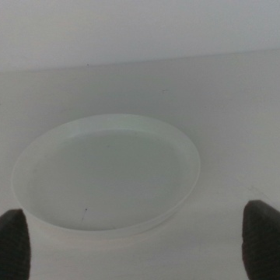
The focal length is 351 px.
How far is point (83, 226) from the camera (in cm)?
30.7
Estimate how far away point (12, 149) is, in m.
0.42
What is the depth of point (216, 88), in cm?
52.1
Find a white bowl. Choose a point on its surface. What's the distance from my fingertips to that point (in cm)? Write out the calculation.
Where the fingertips would meet: at (142, 226), depth ≈ 11.9 cm
White bowl: at (105, 174), depth ≈ 36.4 cm
Forward = object depth - fingertip depth = 36.4 - 11.9 = 24.5 cm
Right of the fingertips ≈ -3.1 cm
Down from the fingertips ≈ 0.5 cm
Distance = sqrt(forward^2 + right^2 + down^2) = sqrt(24.5^2 + (-3.1)^2 + 0.5^2) = 24.7 cm
